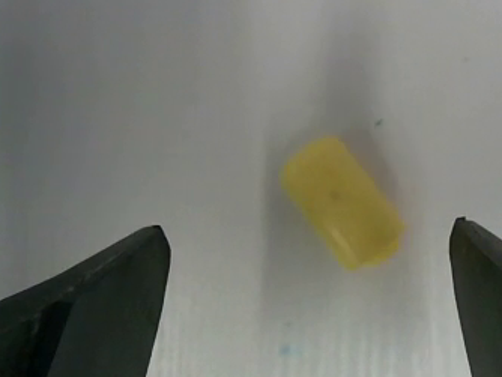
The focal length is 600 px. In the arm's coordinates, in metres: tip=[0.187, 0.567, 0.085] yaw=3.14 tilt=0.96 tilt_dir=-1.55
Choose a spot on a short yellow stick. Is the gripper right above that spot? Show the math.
Short yellow stick: at (343, 202)
Going straight down, the gripper lands at: (317, 228)
Offset right in the picture ≈ 0.008 m
Offset up in the picture ≈ 0.008 m
Picture right, in the arm's axes = (cos(yaw), sin(yaw)) = (cos(3.14), sin(3.14)) = (-1.000, 0.002)
Picture up, in the arm's axes = (-sin(yaw), cos(yaw)) = (-0.002, -1.000)
Move = offset right × picture right + offset up × picture up = 0.008 × (-1.000, 0.002) + 0.008 × (-0.002, -1.000) = (-0.008, -0.008) m
New position = tip + move = (0.187, 0.567) + (-0.008, -0.008) = (0.179, 0.559) m
Distance to move = √((-0.008)² + (-0.008)²) = 0.011 m
Lined up (within 0.02 m)? 0.011 < 0.02, so yes
